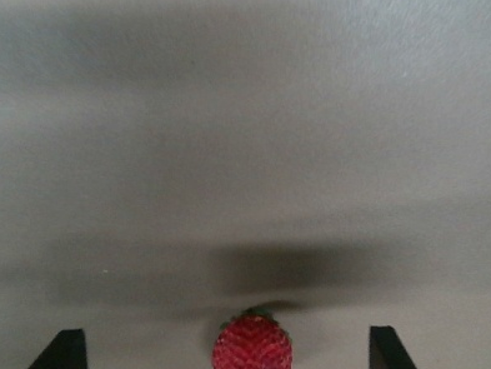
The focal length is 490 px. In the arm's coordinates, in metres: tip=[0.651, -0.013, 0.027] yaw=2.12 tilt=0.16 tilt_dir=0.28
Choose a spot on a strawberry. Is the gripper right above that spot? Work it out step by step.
Strawberry: pixel (252, 353)
Going straight down, the gripper lands at: (237, 281)
Gap right in the picture ≈ 0.007 m
Gap up in the picture ≈ -0.023 m
Picture right, in the arm's axes = (cos(yaw), sin(yaw)) = (cos(2.12), sin(2.12)) = (-0.522, 0.853)
Picture up, in the arm's axes = (-sin(yaw), cos(yaw)) = (-0.853, -0.522)
Move = gap right × picture right + gap up × picture up = 0.007 × (-0.522, 0.853) + (-0.023) × (-0.853, -0.522) = (0.016, 0.018) m
Target = tip + move = (0.651, -0.013) + (0.016, 0.018) = (0.667, 0.005) m
Length of the move = √(0.016² + 0.018²) = 0.024 m
Lined up (within 0.02 m)? 0.024 ≥ 0.02, so no
